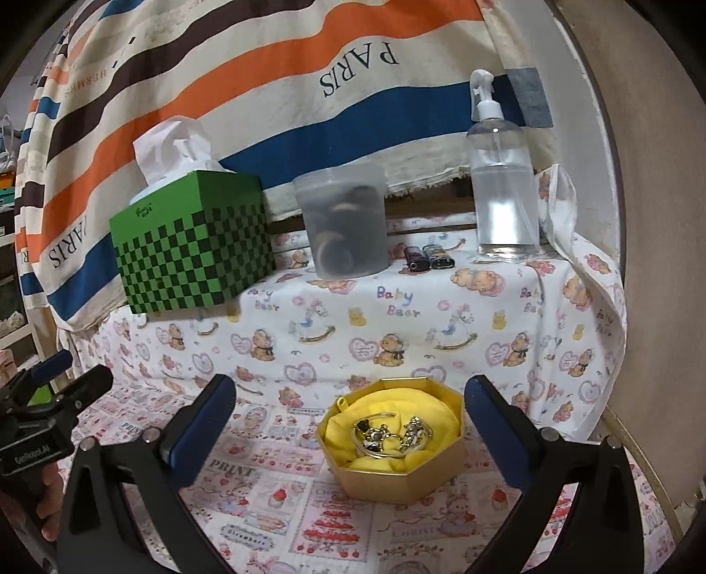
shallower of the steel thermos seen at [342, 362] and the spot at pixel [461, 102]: not in view
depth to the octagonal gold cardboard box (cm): 16.5
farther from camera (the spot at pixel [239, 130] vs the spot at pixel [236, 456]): spot at pixel [239, 130]
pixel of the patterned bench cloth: [282, 494]
